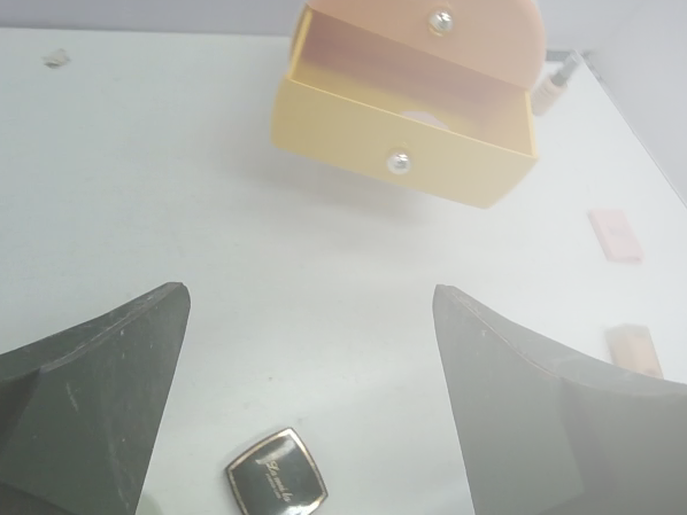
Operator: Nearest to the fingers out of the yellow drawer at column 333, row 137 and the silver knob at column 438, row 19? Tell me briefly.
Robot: Go with the yellow drawer.
